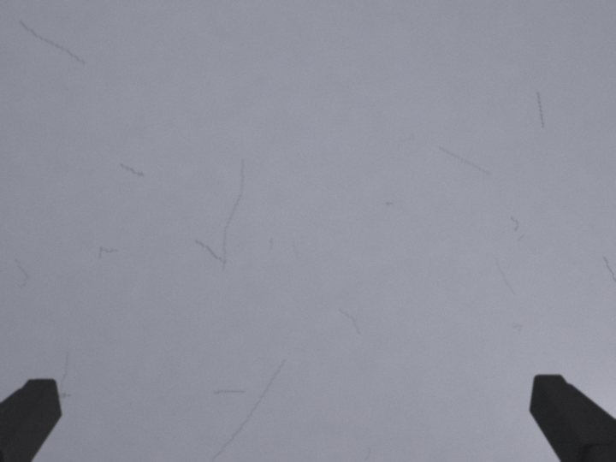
Q1. Estimate depth: the spot at (227,294). Answer in metres.
A1. approx. 0.145 m

Q2. Distance of the spot at (615,154) from the lens? Answer in metres.
A2. approx. 0.171 m

Q3. the spot at (275,439) further than 0.3 m from cam
A3. no

Q4. What distance is the spot at (176,50) from the camera at? Answer in metres.
A4. approx. 0.138 m

Q5. For this photo, is the spot at (127,26) or the spot at (479,287) closer to the camera?
A5. the spot at (127,26)

